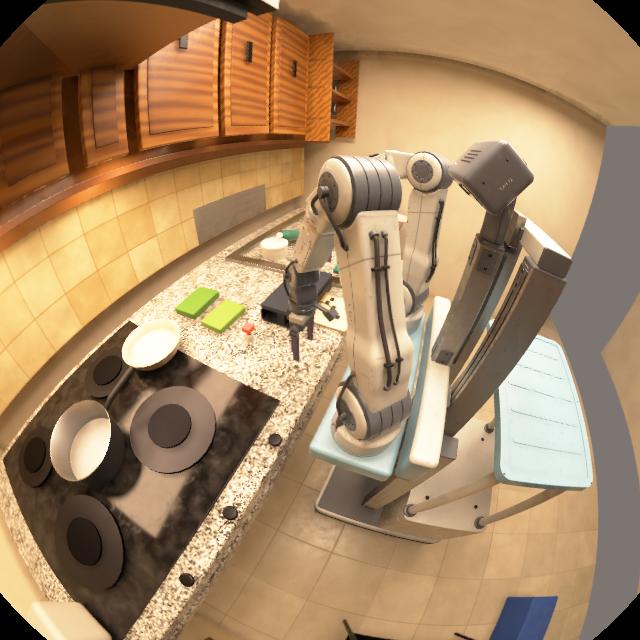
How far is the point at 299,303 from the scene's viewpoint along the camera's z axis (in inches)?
22.81

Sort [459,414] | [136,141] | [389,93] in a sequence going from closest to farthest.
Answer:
[459,414] → [136,141] → [389,93]

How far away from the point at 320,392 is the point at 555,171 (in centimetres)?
279.0

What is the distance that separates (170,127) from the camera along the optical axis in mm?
641

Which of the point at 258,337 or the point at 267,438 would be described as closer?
the point at 267,438

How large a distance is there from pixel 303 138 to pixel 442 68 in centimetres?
150.4

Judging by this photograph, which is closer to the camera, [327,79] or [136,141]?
[136,141]

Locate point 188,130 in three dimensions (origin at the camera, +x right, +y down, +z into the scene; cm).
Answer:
(-53.2, -76.7, 72.6)

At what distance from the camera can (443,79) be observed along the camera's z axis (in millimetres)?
1329

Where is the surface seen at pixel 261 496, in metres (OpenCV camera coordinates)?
(-0.152, 0.458, 0.536)

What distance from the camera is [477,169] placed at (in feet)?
0.762

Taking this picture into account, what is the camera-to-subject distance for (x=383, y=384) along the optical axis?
0.328 m

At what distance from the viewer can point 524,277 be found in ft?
0.826

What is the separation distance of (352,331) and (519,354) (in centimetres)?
27.3

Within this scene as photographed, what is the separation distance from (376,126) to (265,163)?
3.721ft

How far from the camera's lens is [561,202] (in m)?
1.463

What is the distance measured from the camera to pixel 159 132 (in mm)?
612

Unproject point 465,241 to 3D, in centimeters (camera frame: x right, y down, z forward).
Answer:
(149.1, -80.4, 221.8)

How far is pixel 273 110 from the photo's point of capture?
1123 mm

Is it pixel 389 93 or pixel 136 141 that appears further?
pixel 389 93

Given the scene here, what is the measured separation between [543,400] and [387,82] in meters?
2.644

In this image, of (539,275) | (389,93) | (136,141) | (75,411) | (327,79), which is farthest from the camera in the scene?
(389,93)

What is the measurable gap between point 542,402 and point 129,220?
1741 mm
